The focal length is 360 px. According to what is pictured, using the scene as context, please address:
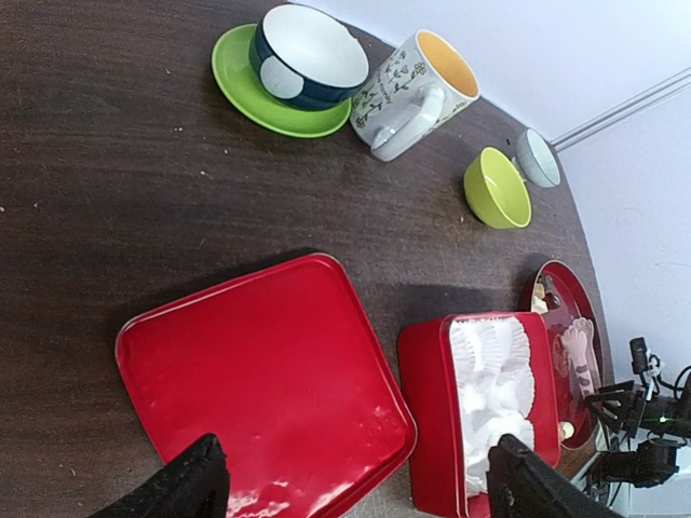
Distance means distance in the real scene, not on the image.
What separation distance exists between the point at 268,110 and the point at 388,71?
0.389 feet

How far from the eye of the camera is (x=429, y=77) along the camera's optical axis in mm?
281

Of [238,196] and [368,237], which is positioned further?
[368,237]

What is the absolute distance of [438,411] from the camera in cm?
27.4

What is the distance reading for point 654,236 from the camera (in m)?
0.645

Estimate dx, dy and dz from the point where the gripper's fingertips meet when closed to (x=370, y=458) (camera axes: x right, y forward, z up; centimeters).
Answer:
(1.2, 17.5, -10.0)

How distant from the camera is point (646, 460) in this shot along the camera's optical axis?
44.2 cm

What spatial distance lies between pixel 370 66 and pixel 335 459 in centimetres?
45.4

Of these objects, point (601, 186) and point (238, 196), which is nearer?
point (238, 196)

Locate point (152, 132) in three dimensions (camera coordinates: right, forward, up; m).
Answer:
(-0.158, 0.241, 0.108)

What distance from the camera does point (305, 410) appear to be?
252mm

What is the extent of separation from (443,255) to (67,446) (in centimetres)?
38.3

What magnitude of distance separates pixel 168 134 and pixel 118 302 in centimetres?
13.8

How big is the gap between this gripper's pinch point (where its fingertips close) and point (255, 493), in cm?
16.8

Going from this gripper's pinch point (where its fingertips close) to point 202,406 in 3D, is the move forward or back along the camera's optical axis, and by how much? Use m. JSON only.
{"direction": "forward", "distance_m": 0.118}

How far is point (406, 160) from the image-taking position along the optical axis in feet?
1.334

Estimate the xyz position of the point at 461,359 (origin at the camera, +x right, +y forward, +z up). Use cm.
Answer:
(10.1, 32.8, -8.5)

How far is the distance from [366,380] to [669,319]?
0.776 m

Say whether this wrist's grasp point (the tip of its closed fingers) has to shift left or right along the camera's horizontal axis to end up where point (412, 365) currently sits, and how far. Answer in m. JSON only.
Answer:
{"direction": "right", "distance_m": 0.049}

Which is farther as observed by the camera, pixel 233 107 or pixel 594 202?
pixel 594 202

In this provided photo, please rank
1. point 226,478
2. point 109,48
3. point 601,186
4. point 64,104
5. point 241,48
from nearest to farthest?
point 226,478
point 64,104
point 109,48
point 241,48
point 601,186

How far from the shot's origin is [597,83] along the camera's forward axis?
609 mm

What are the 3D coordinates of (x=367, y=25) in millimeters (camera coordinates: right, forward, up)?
(19, 466, 371)

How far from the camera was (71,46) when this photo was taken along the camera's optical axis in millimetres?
208

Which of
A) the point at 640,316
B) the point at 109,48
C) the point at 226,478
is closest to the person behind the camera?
the point at 226,478

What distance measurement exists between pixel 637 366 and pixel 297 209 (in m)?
0.521

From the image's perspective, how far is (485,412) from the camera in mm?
333
